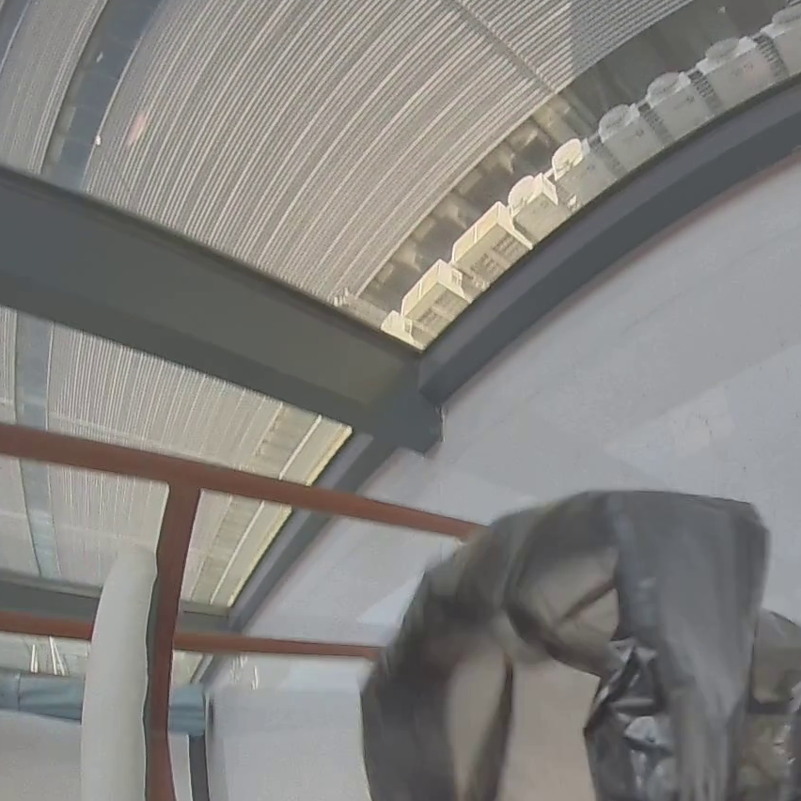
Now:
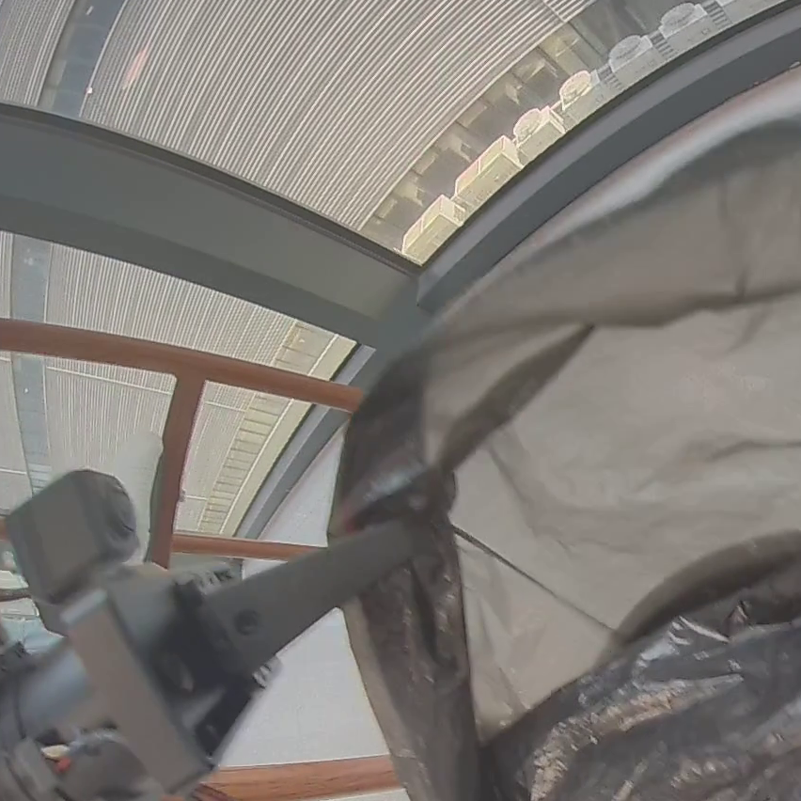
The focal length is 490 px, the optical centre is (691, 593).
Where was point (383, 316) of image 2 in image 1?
[380, 404]
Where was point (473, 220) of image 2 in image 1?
[476, 301]
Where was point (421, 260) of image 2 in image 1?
[422, 344]
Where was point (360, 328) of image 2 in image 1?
[356, 416]
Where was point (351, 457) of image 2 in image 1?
[387, 717]
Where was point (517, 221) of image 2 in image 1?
[518, 309]
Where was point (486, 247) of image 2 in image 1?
[487, 335]
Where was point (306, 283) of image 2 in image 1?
[304, 370]
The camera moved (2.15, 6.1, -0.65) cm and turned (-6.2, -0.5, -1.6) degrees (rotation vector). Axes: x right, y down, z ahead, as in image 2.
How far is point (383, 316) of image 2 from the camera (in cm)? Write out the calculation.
Match in image 1: (380, 404)
Lens distortion: too large to triangulate
Estimated depth ≈ 66.0 cm
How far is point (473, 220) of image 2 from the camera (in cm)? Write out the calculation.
Match in image 1: (476, 301)
Lens distortion: too large to triangulate
Estimated depth ≈ 63.1 cm
